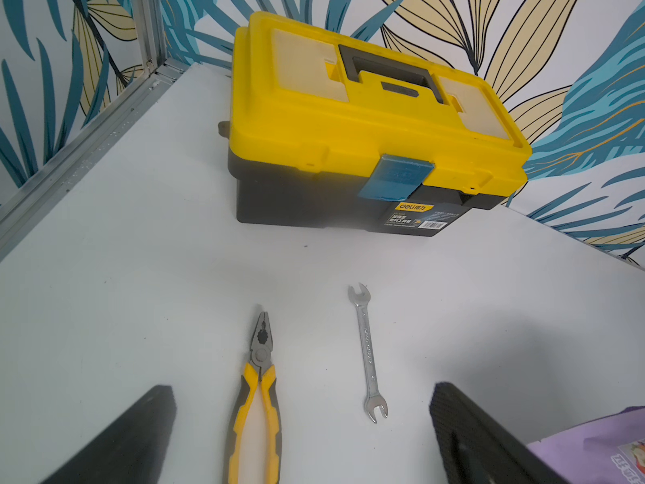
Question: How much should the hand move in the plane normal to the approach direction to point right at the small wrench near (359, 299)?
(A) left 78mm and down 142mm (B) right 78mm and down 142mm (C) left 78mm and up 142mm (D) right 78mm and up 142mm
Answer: (B)

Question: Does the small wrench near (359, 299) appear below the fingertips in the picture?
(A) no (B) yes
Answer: (A)

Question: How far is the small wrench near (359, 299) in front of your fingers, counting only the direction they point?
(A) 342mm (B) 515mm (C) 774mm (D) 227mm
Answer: (D)

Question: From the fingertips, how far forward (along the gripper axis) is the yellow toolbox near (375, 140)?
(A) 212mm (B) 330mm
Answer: (A)

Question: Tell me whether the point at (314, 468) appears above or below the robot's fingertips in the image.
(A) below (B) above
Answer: (A)

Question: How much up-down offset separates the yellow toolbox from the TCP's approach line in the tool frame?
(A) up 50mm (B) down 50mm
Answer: (A)

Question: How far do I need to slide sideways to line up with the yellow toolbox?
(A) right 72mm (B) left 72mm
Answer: (A)

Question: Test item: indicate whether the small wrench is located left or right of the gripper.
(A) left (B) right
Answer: (B)

